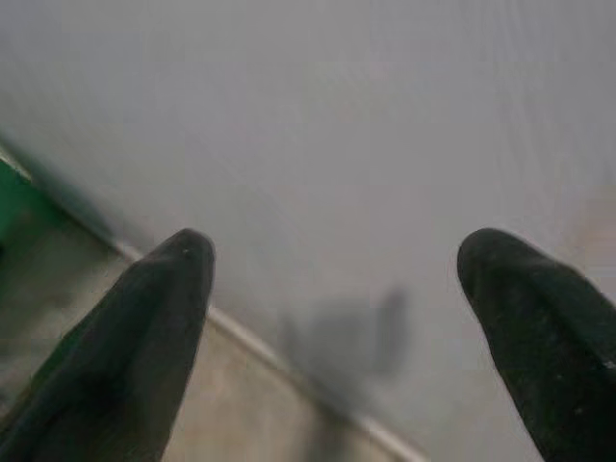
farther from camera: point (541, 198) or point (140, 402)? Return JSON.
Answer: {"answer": "point (541, 198)"}
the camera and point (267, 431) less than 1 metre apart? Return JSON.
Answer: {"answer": true}
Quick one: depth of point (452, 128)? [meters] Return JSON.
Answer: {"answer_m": 0.141}
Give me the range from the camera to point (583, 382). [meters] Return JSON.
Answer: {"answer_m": 0.060}
